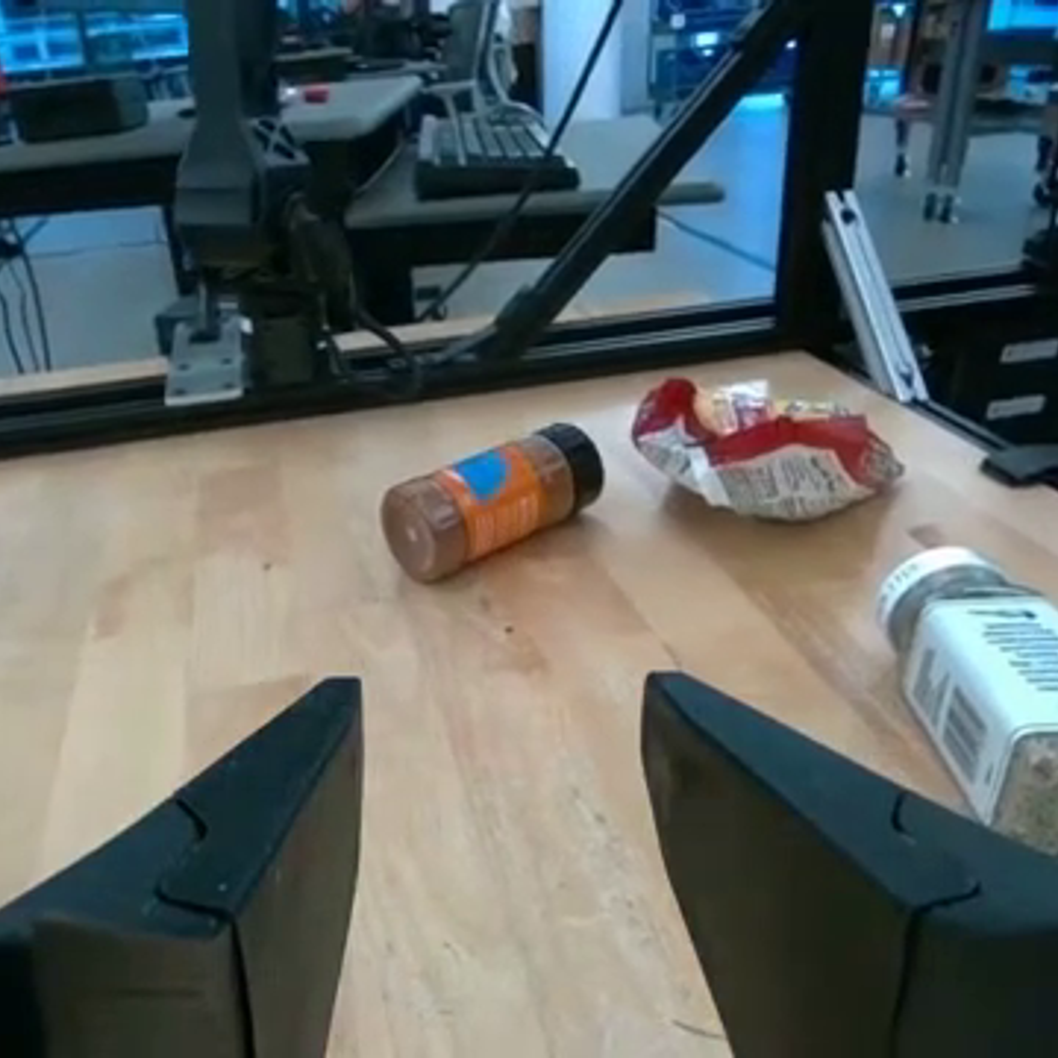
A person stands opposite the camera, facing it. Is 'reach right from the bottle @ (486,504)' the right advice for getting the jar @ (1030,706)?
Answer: No
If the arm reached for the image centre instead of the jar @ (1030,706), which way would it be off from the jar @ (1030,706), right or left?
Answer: Left
